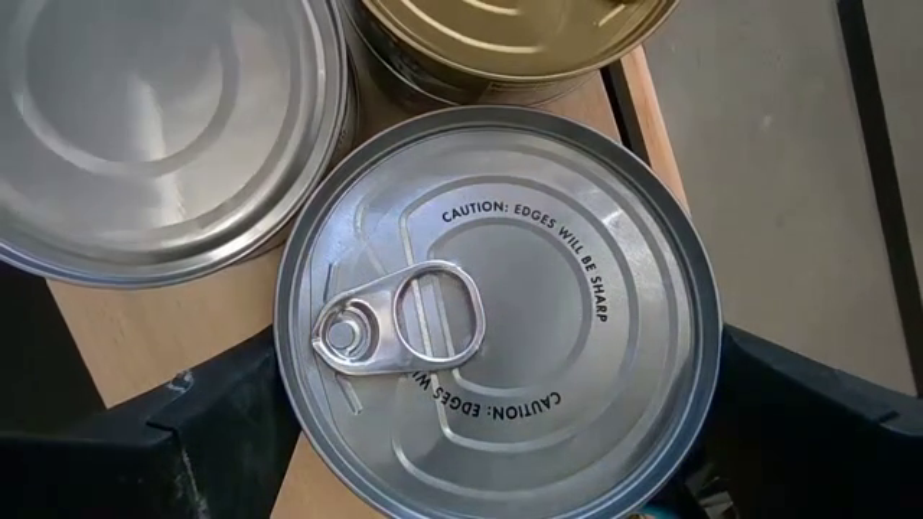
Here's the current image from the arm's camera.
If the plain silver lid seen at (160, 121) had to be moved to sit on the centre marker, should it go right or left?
right
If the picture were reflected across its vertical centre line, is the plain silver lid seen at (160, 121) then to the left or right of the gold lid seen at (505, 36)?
right
